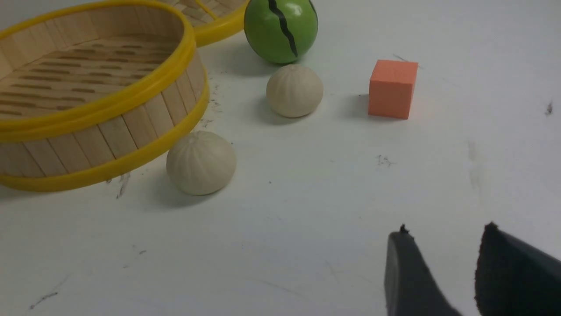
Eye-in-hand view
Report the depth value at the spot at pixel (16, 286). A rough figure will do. Approx. 27 centimeters
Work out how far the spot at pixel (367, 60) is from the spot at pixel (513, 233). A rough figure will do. Approx. 23 centimeters
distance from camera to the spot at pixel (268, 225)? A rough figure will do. Approx. 29 centimeters
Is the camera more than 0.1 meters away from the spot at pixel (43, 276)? Yes
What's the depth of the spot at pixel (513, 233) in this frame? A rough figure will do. Approx. 26 centimeters
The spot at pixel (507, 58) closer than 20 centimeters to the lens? No
